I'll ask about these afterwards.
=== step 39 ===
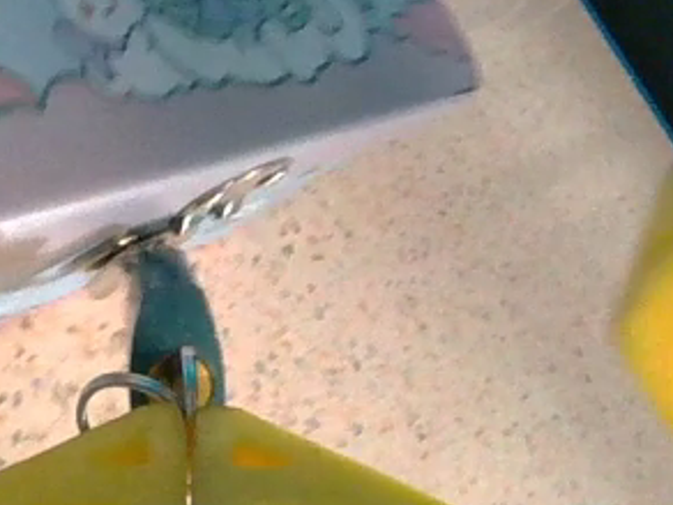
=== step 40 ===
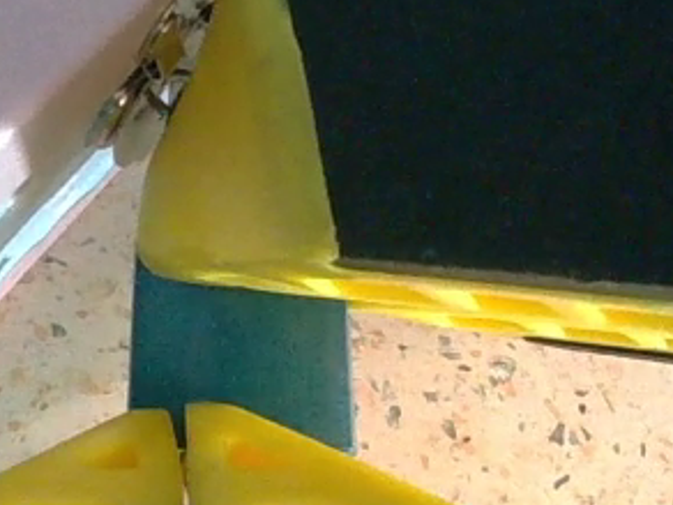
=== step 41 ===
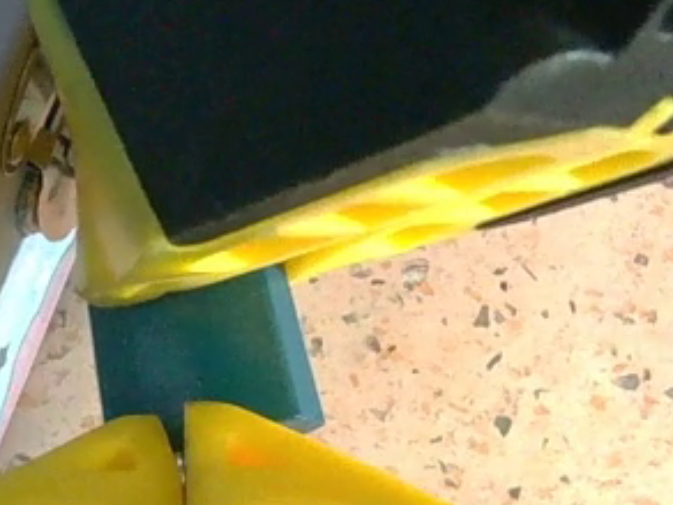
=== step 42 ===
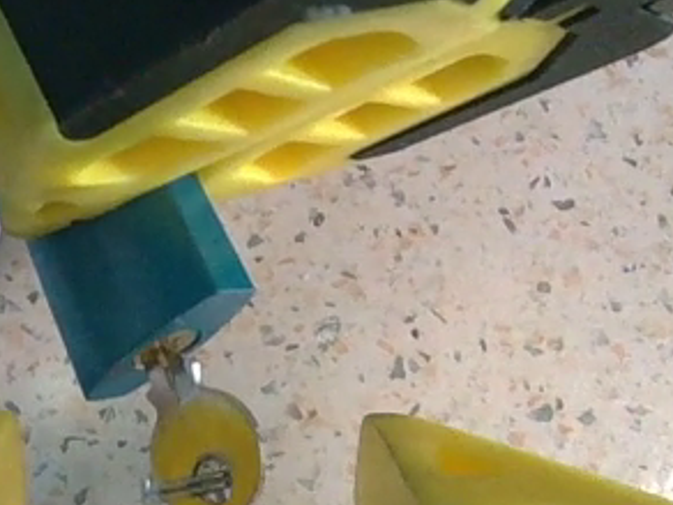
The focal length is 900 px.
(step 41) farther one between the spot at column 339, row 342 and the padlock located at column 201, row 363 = The spot at column 339, row 342.
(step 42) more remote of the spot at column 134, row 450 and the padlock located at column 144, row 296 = The spot at column 134, row 450.
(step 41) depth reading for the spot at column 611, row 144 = 7 cm.
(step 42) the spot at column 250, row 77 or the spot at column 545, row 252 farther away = The spot at column 545, row 252.
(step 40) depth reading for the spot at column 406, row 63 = 7 cm.
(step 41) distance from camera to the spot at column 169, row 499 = 7 cm.
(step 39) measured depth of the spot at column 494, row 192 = 37 cm.
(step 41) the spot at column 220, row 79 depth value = 7 cm.
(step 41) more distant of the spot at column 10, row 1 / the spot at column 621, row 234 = The spot at column 621, row 234.
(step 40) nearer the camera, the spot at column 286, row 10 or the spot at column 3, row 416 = The spot at column 286, row 10.
